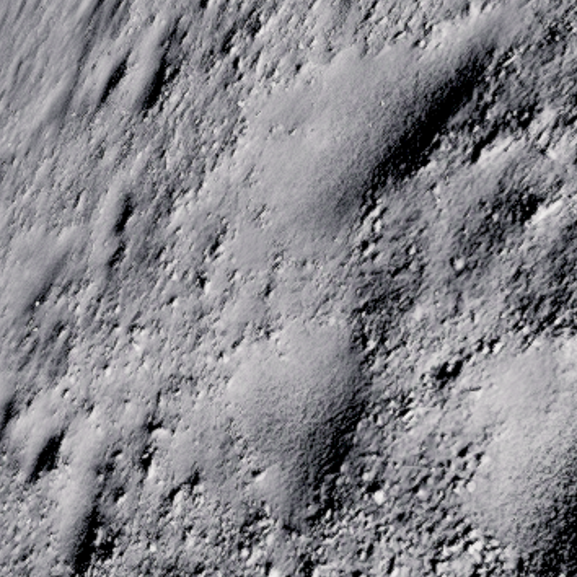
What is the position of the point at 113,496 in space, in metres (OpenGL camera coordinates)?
(-1.29, -1.54, -3.61)

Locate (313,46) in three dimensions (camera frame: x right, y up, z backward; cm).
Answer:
(14, 165, -375)

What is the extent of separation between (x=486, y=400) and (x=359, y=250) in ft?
3.37

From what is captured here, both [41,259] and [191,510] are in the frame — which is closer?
[191,510]

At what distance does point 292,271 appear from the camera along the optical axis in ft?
10.6

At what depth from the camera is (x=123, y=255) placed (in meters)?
4.54

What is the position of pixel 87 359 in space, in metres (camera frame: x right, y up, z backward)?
(-1.81, -0.64, -4.39)

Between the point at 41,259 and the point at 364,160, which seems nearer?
the point at 364,160

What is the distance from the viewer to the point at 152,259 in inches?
166

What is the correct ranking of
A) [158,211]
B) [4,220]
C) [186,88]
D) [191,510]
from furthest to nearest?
1. [4,220]
2. [186,88]
3. [158,211]
4. [191,510]

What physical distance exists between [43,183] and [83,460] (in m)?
3.88

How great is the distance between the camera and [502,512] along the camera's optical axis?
7.09 ft

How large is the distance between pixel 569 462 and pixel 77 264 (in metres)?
4.43

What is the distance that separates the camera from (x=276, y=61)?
3.97 meters

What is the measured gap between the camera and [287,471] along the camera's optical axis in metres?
2.79

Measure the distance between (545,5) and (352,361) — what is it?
6.26 ft

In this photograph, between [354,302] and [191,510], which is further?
[191,510]

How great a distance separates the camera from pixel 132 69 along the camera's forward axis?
5539 mm

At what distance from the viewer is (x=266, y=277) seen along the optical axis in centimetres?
334

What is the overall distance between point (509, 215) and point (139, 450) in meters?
2.73

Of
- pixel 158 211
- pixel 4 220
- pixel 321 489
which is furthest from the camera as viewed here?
pixel 4 220

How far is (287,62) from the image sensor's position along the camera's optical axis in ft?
12.7

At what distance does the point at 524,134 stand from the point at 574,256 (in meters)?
0.65
